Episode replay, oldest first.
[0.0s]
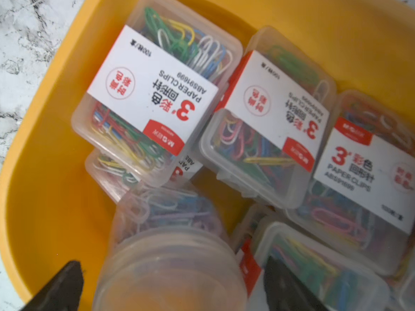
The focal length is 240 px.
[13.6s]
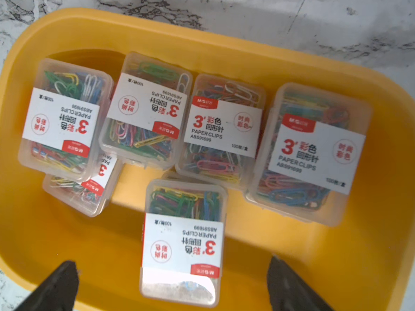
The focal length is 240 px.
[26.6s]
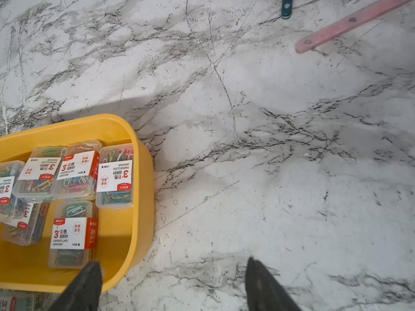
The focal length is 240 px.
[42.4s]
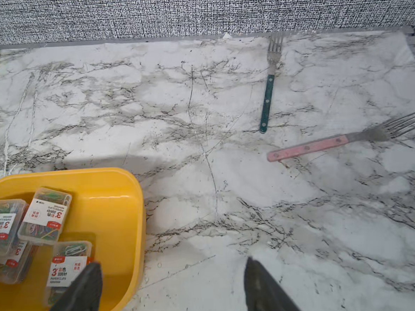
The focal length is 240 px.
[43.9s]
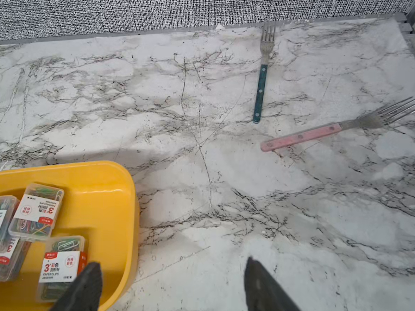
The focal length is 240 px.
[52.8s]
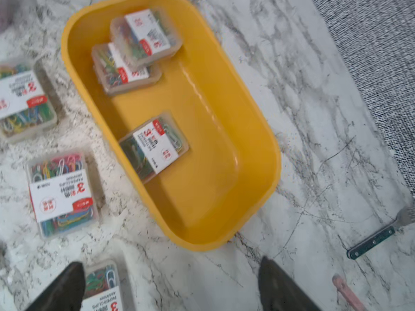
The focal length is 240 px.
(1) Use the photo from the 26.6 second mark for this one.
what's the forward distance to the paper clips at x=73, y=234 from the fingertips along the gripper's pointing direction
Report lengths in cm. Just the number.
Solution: 14.0
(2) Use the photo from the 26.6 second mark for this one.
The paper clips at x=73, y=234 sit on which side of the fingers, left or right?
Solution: left
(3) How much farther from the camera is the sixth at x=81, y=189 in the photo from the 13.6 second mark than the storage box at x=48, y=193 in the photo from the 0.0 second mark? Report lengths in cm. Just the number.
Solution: 6.8
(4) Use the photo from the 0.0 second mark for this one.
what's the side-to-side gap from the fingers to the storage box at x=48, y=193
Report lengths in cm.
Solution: left by 5.9
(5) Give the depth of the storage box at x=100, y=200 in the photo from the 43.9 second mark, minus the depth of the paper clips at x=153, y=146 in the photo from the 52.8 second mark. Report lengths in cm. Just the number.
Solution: 10.9
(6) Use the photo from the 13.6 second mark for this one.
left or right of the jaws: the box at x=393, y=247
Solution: right
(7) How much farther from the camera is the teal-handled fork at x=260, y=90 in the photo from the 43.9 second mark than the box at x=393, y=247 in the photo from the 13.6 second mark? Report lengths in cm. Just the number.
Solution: 28.0
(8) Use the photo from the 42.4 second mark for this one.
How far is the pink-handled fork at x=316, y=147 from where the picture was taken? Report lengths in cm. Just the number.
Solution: 36.2
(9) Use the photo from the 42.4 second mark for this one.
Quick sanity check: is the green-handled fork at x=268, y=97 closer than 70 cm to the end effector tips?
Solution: Yes
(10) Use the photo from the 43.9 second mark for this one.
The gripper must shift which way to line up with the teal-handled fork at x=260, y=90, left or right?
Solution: right
